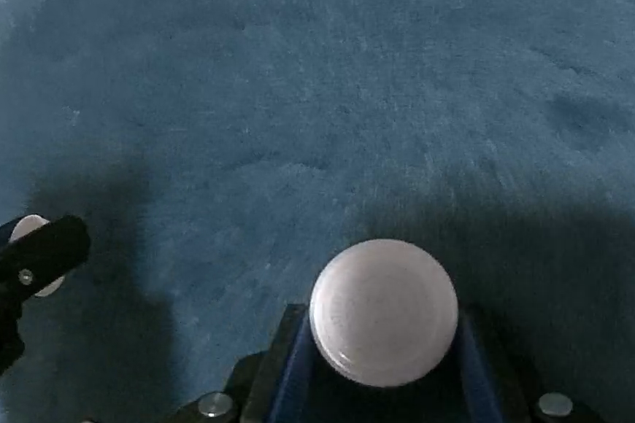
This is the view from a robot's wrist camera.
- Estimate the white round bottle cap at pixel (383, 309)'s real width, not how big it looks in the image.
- 3.8 cm.
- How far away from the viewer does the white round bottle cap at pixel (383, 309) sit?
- 11.3 cm.
